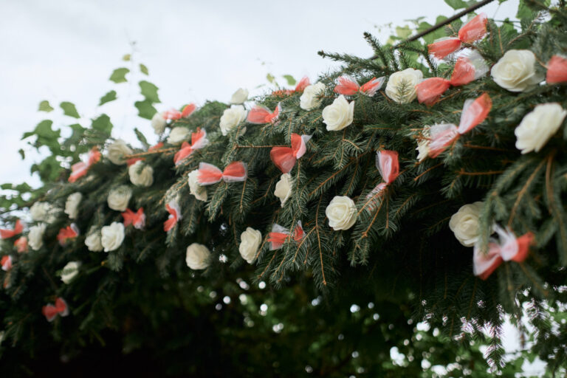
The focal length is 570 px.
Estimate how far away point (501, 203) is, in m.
0.735
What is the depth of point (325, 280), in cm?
94.0
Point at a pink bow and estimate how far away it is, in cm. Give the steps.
Location: (464, 125)
Edges: (429, 150), (489, 99)
Apparent span = √((489 − 429)² + (150 − 99)²) = 79 px
Physical span ≈ 11.1 cm
Distance from the camera = focal length × physical span ÷ apparent span = 570 × 11.1 ÷ 79 = 80.1 cm
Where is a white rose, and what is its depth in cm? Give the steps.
Location: (516, 71)
Edges: (490, 71), (543, 76)
Apparent span = √((543 − 490)² + (76 − 71)²) = 53 px
Physical span ≈ 7.5 cm
Distance from the camera = focal length × physical span ÷ apparent span = 570 × 7.5 ÷ 53 = 80.7 cm
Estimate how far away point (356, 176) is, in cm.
96.5
